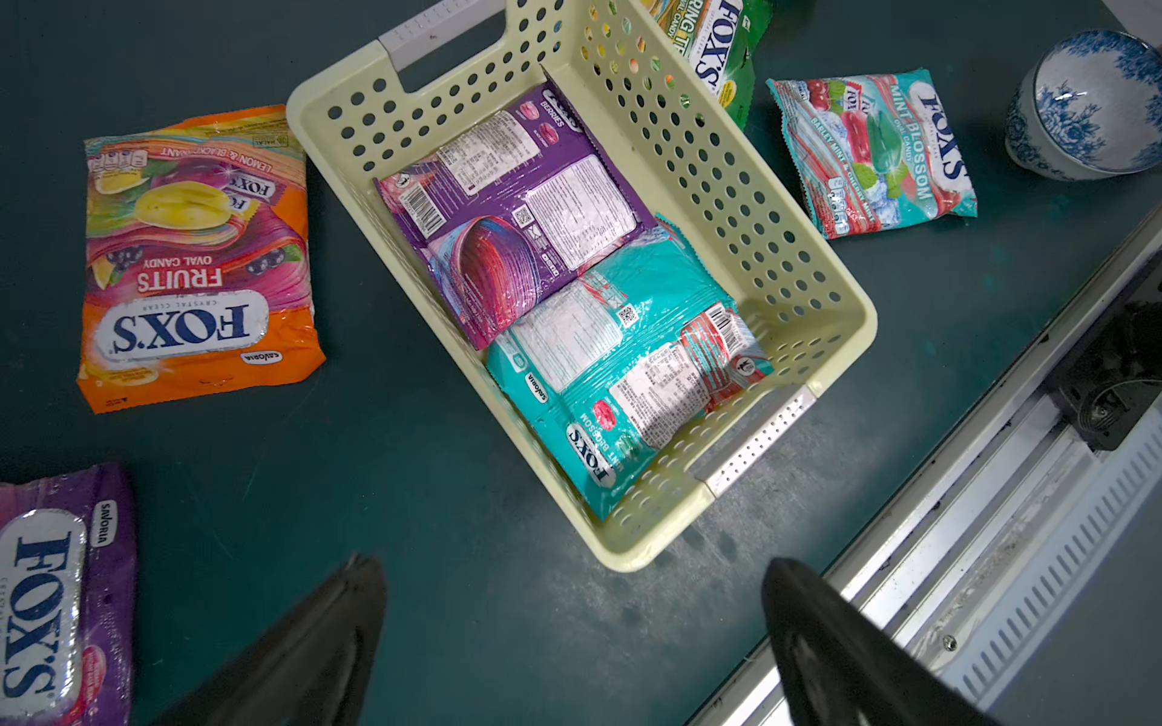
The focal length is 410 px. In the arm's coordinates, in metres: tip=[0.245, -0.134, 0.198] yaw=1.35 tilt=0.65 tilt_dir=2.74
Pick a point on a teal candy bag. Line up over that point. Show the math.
Teal candy bag: at (631, 354)
Spot straight below the gripper: (546, 500)
Offset right in the image ≈ 0.059 m
Offset up in the image ≈ 0.077 m
Image right, in the arm's axes = (cos(yaw), sin(yaw)) = (cos(1.35), sin(1.35)) = (0.219, 0.976)
Image up, in the arm's axes = (-sin(yaw), cos(yaw)) = (-0.976, 0.219)
Move = offset right * image right + offset up * image up = 0.059 * (0.219, 0.976) + 0.077 * (-0.976, 0.219) = (-0.062, 0.074) m
Goal = tip + move = (0.245, -0.134) + (-0.062, 0.074) = (0.183, -0.060) m
Distance to move = sqrt((-0.062)^2 + 0.074^2) = 0.097 m
Lined up before the move (within 0.02 m)? 0.097 >= 0.02, so no
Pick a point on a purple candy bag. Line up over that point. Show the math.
Purple candy bag: at (518, 205)
Spot straight below the gripper: (546, 500)
Offset right in the image ≈ -0.016 m
Offset up in the image ≈ 0.173 m
Image right, in the arm's axes = (cos(yaw), sin(yaw)) = (cos(1.35), sin(1.35)) = (0.219, 0.976)
Image up, in the arm's axes = (-sin(yaw), cos(yaw)) = (-0.976, 0.219)
Move = offset right * image right + offset up * image up = -0.016 * (0.219, 0.976) + 0.173 * (-0.976, 0.219) = (-0.172, 0.022) m
Goal = tip + move = (0.245, -0.134) + (-0.172, 0.022) = (0.073, -0.112) m
Distance to move = sqrt((-0.172)^2 + 0.022^2) = 0.173 m
Lined up before the move (within 0.02 m)? 0.173 >= 0.02, so no
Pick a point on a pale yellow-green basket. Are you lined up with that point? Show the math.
Pale yellow-green basket: at (365, 127)
Spot straight below the gripper: (546, 500)
Offset right in the image ≈ -0.109 m
Offset up in the image ≈ 0.204 m
Image right, in the arm's axes = (cos(yaw), sin(yaw)) = (cos(1.35), sin(1.35)) = (0.219, 0.976)
Image up, in the arm's axes = (-sin(yaw), cos(yaw)) = (-0.976, 0.219)
Move = offset right * image right + offset up * image up = -0.109 * (0.219, 0.976) + 0.204 * (-0.976, 0.219) = (-0.223, -0.062) m
Goal = tip + move = (0.245, -0.134) + (-0.223, -0.062) = (0.022, -0.196) m
Distance to move = sqrt((-0.223)^2 + (-0.062)^2) = 0.231 m
Lined up (within 0.02 m)? 0.231 >= 0.02, so no
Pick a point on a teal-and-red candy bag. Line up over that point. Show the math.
Teal-and-red candy bag: at (869, 137)
Spot straight below the gripper: (546, 500)
Offset right in the image ≈ 0.264 m
Offset up in the image ≈ 0.246 m
Image right, in the arm's axes = (cos(yaw), sin(yaw)) = (cos(1.35), sin(1.35)) = (0.219, 0.976)
Image up, in the arm's axes = (-sin(yaw), cos(yaw)) = (-0.976, 0.219)
Move = offset right * image right + offset up * image up = 0.264 * (0.219, 0.976) + 0.246 * (-0.976, 0.219) = (-0.182, 0.312) m
Goal = tip + move = (0.245, -0.134) + (-0.182, 0.312) = (0.063, 0.178) m
Distance to move = sqrt((-0.182)^2 + 0.312^2) = 0.361 m
Lined up before the move (within 0.02 m)? 0.361 >= 0.02, so no
